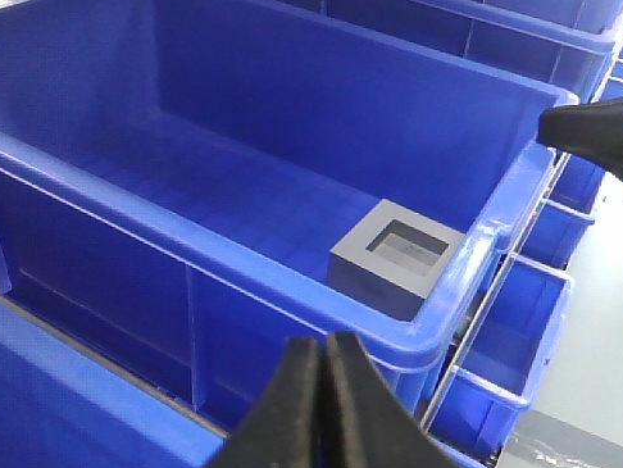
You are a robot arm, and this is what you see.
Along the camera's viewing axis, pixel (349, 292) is 0.49 m out.
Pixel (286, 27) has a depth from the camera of 0.63 m.
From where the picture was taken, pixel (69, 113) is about 0.65 m away.
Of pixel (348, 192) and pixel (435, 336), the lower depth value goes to pixel (435, 336).
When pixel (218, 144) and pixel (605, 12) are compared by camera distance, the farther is pixel (218, 144).
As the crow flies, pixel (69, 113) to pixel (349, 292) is 0.36 m.
